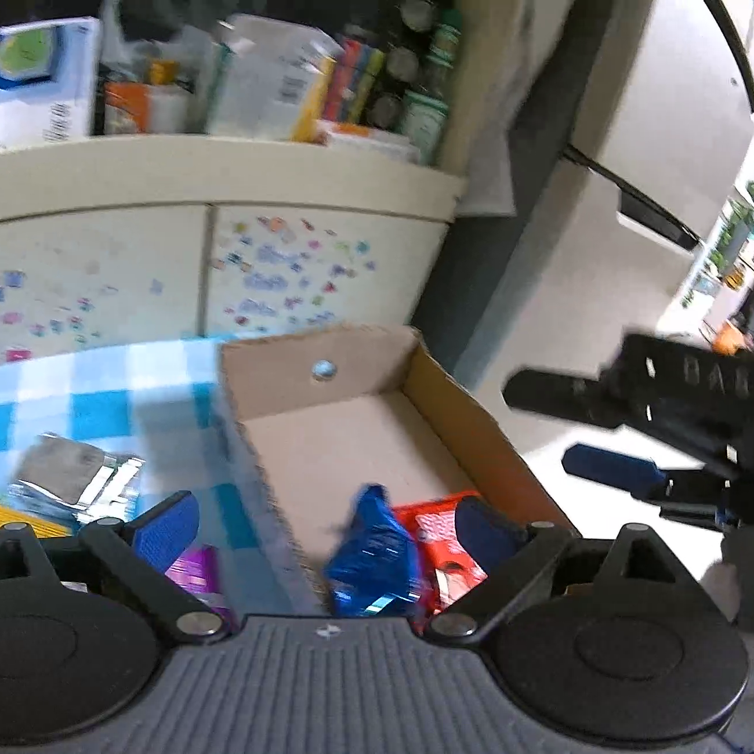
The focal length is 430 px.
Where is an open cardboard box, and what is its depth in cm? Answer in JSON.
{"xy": [463, 401], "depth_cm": 35.9}
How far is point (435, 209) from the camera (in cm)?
42.8
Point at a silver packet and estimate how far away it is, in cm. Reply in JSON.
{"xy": [75, 476], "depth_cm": 25.2}
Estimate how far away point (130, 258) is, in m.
0.331
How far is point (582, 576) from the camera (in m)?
0.081
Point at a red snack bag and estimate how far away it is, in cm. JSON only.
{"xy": [440, 534], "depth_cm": 26.4}
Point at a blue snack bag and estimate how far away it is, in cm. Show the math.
Pixel: (376, 557)
Endpoints: (336, 551), (418, 550)
Apparent size = √((418 − 336)² + (551 − 550)²) = 82 px
Actual size ≈ 4.2 cm
Distance = focal length × actual size / apparent size = 430 × 4.2 / 82 = 22.0 cm
